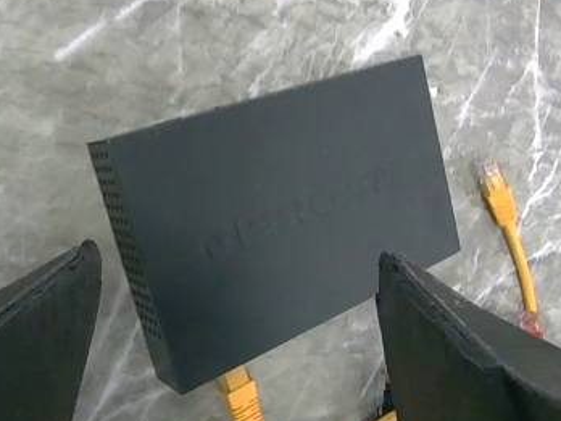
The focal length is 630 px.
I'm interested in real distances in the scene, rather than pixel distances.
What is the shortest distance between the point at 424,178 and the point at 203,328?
0.129 metres

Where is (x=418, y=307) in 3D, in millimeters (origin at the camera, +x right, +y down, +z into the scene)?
(25, 18, 116)

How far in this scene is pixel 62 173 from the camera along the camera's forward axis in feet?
0.767

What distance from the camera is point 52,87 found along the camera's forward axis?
0.230 m

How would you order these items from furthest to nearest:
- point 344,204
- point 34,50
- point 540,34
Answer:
point 540,34 > point 344,204 > point 34,50

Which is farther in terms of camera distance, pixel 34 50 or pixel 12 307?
pixel 34 50

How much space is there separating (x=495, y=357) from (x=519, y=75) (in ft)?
1.073

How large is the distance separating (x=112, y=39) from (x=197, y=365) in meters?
0.130

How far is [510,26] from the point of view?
37.1 centimetres

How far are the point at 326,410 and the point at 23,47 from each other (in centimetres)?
21.1

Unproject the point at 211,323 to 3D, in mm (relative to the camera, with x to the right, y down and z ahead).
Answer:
(-26, 43, 244)

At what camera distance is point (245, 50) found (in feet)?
0.901

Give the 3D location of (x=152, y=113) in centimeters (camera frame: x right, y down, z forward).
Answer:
(-5.2, -3.9, 25.2)

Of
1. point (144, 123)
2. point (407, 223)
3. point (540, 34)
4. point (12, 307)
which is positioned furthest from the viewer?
point (540, 34)

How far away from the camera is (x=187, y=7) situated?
10.18 inches

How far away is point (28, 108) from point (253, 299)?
0.368 feet

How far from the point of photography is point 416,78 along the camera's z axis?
29.6 cm

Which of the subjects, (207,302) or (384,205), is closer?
(207,302)

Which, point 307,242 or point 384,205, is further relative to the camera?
point 384,205

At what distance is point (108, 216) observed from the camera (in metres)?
0.243

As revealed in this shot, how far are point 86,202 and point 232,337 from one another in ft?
0.254

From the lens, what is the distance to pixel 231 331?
24.8 cm

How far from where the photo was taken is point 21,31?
223mm
